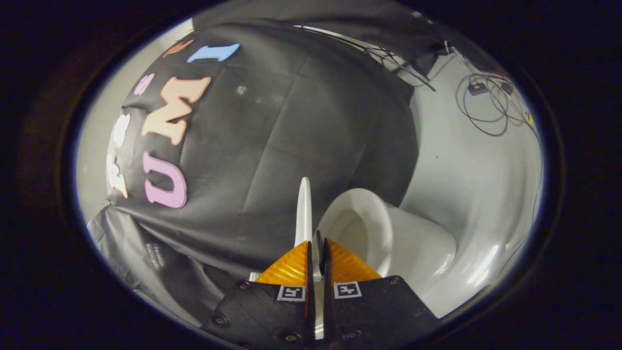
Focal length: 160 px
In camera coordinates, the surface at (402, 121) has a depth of 0.644 m.
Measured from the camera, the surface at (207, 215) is 0.603 m away.
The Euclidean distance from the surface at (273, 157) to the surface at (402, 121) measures 0.631 m.
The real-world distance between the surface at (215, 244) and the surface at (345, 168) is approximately 0.755 m.
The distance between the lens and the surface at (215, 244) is 0.630 m.
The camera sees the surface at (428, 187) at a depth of 0.556 m.
